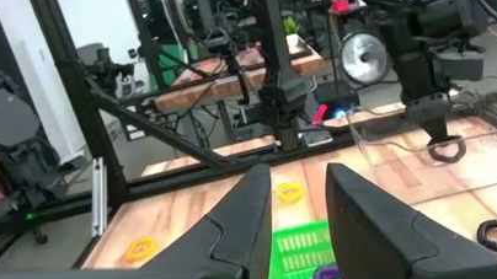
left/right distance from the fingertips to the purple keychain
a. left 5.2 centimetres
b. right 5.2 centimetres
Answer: b. right 5.2 centimetres
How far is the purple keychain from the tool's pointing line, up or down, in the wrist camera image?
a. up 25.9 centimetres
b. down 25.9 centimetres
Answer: b. down 25.9 centimetres
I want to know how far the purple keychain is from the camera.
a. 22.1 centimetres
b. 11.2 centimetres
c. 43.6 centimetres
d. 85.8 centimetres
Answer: c. 43.6 centimetres
